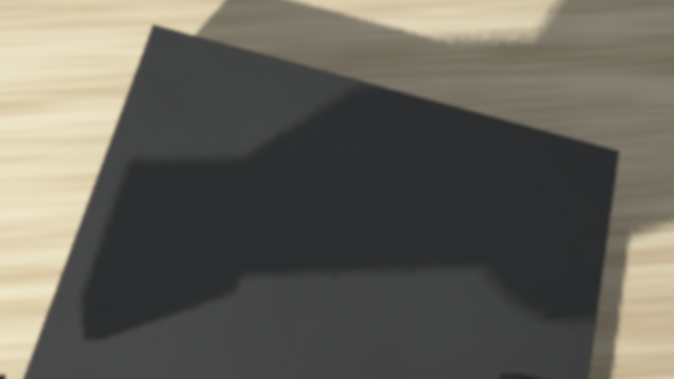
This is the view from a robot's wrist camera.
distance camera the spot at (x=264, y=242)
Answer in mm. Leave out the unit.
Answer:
195
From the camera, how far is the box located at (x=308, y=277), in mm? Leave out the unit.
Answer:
194
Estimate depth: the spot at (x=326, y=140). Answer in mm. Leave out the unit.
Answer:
208
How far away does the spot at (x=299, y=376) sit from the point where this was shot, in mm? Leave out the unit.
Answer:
185
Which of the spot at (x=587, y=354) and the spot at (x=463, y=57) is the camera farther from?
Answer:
spot at (x=463, y=57)
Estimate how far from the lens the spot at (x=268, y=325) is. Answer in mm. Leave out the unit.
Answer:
188
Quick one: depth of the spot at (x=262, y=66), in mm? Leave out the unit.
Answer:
213
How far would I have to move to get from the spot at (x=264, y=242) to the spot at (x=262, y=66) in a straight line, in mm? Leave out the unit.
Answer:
53
